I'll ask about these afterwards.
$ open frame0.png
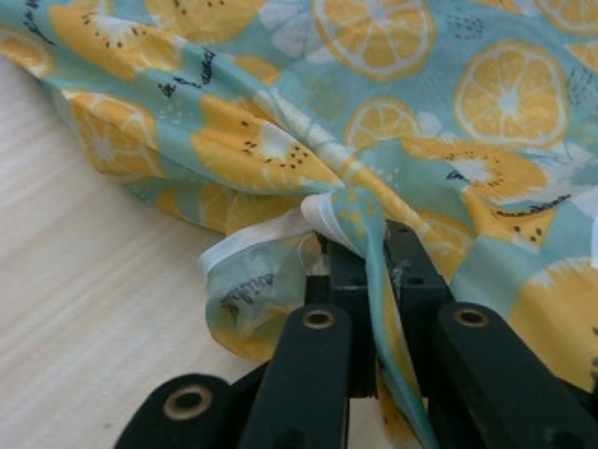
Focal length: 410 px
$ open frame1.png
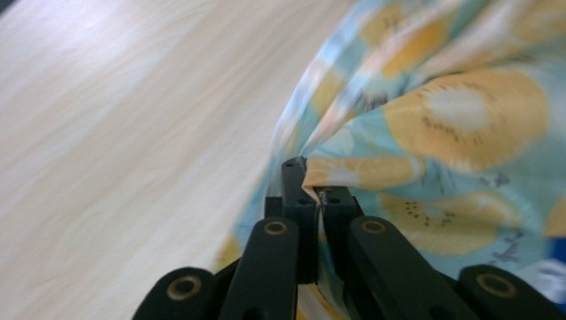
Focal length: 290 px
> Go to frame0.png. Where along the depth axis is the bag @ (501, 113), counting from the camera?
17.7 cm.
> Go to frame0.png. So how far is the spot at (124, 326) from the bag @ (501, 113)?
17.6 cm.
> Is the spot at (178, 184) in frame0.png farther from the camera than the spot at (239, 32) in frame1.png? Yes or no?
No.
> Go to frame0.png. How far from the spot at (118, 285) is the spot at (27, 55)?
9.2 cm.
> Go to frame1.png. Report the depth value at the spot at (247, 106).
19.5 cm.
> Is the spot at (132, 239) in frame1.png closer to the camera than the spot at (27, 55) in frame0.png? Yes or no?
No.
